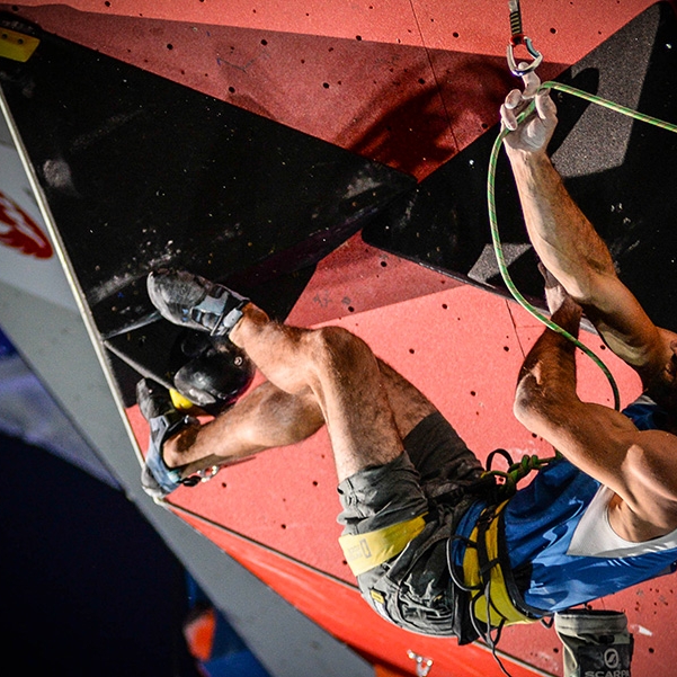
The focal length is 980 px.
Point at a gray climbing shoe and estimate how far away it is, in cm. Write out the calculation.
Location: (158, 436)
Edges: (154, 381), (162, 497)
Span in the image = √((162 - 154)² + (497 - 381)²) = 116 px
Physical span ≈ 23.6 cm
Distance = focal length × physical span / span in the image = 980 × 23.6 / 116 = 199.4 cm
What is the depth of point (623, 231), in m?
1.702
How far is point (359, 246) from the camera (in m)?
1.993
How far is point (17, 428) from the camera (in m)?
2.391
